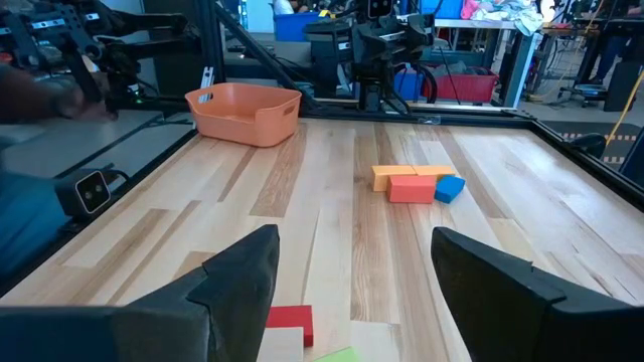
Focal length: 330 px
Query: Report the depth value at pixel (457, 159).
Result: approximately 60.0 centimetres
Query: Of pixel (91, 300) and pixel (229, 333), which lies nearer to the camera?
Result: pixel (229, 333)
Query: Out of pixel (508, 268) and pixel (21, 297), which one is the farther away?
Result: pixel (21, 297)
Query: What's the depth to pixel (366, 330)?
Result: approximately 27.8 centimetres
Query: Estimate the true distance between pixel (91, 300) and pixel (457, 159).
Result: approximately 56.9 centimetres
Query: Camera-to-pixel (611, 170) range?
Result: approximately 54.8 centimetres
Query: Compute the norm of the vector from pixel (229, 333) to pixel (21, 297).
Result: approximately 34.9 centimetres
